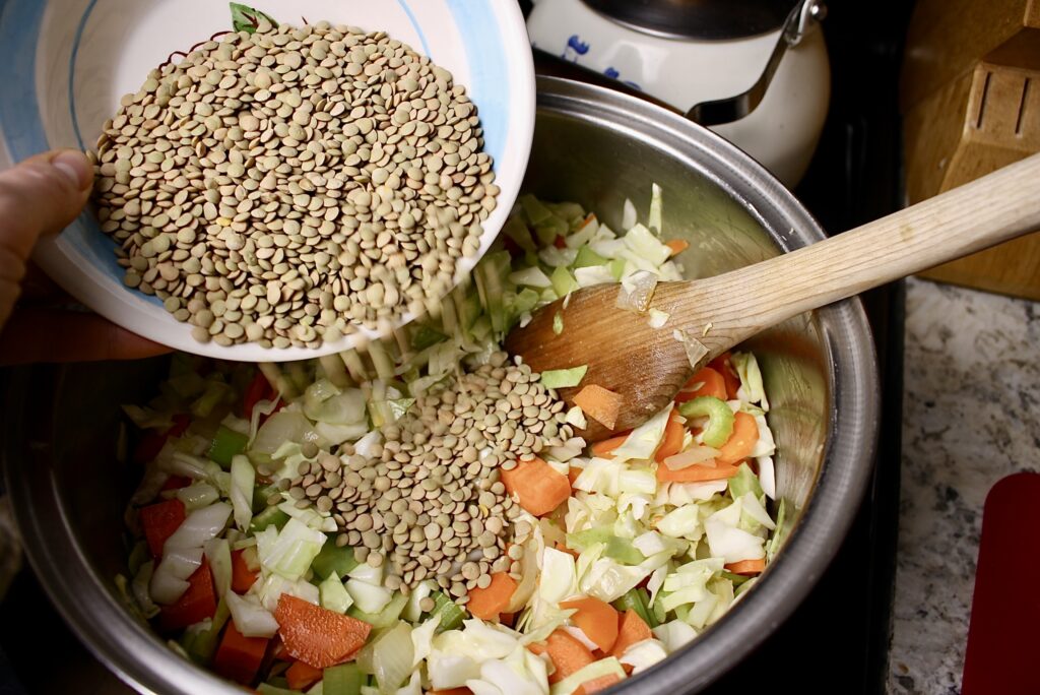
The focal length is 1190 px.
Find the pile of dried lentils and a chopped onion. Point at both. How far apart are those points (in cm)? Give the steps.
Pile of dried lentils: at (294, 183), depth ≈ 41.3 cm
Chopped onion: at (199, 527), depth ≈ 44.1 cm
Difference in the image plane ≈ 13.0 cm
Depth difference = 44.1 − 41.3 = 2.8 cm
Distance = √(difference in the image plane² + depth difference²) = √(13.0² + 2.8²) = 13.3 cm
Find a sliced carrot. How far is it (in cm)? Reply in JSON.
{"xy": [318, 633], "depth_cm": 41.7}
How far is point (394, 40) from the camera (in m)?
0.447
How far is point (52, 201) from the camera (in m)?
0.364
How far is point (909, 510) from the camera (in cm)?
46.5
